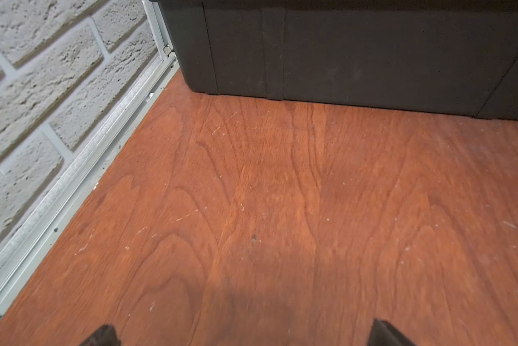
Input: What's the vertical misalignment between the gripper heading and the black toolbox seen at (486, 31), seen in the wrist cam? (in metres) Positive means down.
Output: -0.092
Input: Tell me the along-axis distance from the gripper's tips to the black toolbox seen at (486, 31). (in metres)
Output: 0.129
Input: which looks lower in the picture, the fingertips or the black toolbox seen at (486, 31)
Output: the fingertips
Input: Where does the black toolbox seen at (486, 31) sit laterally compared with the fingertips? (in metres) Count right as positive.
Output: 0.155
